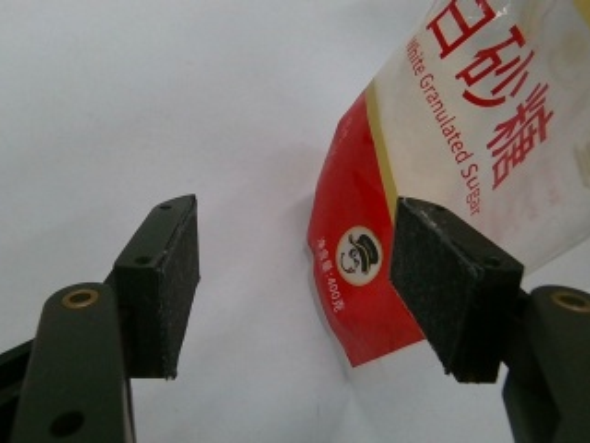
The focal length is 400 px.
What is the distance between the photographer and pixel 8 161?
0.531 ft

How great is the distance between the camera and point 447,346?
82mm

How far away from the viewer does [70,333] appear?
0.191 feet

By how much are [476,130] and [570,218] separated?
48 millimetres

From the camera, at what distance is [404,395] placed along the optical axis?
0.177 metres

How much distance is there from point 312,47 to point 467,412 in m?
0.235

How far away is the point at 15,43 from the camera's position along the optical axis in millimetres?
193

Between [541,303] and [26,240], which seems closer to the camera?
[541,303]

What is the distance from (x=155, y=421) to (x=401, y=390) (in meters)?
0.103

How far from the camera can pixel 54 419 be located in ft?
0.144

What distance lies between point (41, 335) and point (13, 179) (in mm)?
135

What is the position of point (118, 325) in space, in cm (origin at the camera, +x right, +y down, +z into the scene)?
(-2.8, 1.6, 6.1)

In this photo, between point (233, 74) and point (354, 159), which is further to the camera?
point (233, 74)

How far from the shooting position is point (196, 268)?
0.349 ft

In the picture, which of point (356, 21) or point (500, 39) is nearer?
point (500, 39)

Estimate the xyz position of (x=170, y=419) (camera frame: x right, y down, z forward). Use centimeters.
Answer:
(-4.4, 7.1, 13.8)

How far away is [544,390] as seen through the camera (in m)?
0.062

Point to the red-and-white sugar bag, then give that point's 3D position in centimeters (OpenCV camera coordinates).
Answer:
(456,174), at (5.0, -1.5, 13.0)
